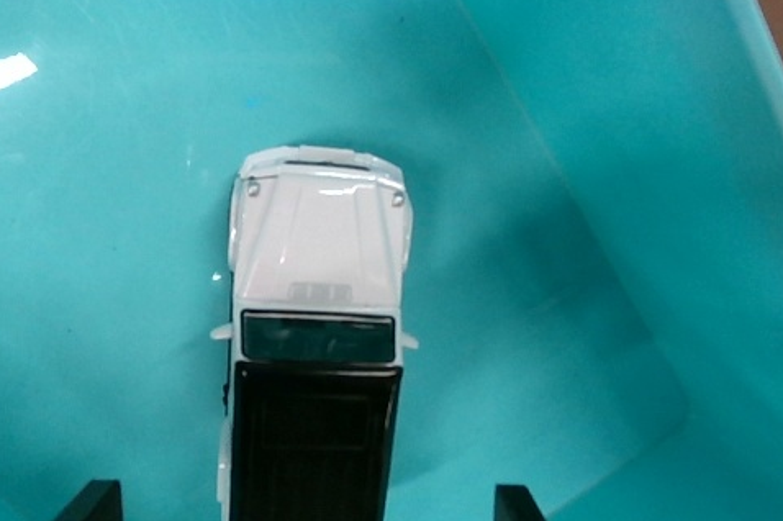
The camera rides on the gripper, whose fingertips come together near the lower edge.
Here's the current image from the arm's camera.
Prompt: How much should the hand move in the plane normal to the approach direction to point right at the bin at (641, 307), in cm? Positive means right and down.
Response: 11.2, -3.9

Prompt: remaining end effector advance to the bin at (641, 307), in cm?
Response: 6.2

